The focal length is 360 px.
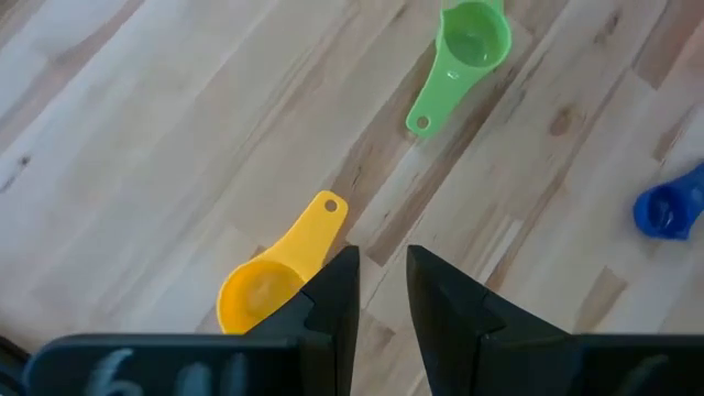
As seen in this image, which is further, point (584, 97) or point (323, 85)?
point (584, 97)

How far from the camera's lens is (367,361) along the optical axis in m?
0.32

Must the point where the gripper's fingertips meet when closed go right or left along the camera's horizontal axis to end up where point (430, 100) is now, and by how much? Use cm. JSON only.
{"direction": "right", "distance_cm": 5.7}

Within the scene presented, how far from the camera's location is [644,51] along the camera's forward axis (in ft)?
1.24

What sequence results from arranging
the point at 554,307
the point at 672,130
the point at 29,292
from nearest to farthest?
the point at 29,292 → the point at 554,307 → the point at 672,130

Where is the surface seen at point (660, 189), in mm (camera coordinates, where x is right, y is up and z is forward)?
(300, 11, 345)

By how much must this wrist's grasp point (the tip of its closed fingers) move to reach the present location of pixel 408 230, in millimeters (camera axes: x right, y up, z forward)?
(40, -8, 219)

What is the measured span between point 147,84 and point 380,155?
0.21m

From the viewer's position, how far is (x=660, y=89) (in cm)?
37.6

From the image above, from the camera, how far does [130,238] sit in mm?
296

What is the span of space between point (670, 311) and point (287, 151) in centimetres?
41.3

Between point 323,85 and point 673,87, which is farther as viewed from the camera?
point 673,87

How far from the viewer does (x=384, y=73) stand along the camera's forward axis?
336mm

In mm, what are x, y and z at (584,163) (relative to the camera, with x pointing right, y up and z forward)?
(233, 38, 357)

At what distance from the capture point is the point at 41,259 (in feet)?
0.94

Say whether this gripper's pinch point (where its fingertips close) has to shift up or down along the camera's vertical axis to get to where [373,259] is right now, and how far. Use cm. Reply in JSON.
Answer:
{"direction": "down", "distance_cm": 3.3}

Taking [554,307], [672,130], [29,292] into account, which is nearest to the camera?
[29,292]

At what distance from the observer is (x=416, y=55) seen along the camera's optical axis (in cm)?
34.2

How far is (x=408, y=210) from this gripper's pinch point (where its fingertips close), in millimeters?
224

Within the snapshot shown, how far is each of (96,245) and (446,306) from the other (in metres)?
0.32

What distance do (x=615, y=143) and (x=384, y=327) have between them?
301 mm

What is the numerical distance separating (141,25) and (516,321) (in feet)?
1.22

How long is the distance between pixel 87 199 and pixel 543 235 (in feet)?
1.35

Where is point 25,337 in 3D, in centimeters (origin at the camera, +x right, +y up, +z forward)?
(-26.1, -10.9, 28.1)

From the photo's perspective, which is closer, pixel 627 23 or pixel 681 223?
pixel 681 223

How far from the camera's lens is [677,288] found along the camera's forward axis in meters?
0.36

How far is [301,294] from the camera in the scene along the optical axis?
7.2cm
